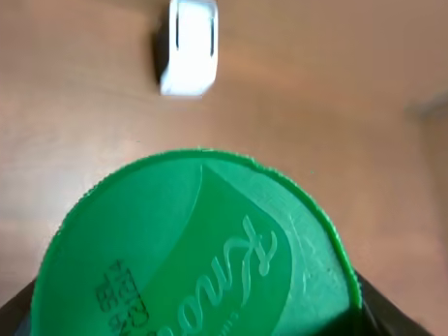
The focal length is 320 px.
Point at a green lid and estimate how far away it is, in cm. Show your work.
Pixel: (196, 250)
Edge pixels: (50, 243), (341, 243)
Size in the image = 341 - 50 = 291 px
Real size ~ 6.3 cm
Distance = focal length * real size / size in the image = 320 * 6.3 / 291 = 6.9 cm
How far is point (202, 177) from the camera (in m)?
0.07
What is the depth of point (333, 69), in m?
0.75
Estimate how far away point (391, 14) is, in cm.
56.9
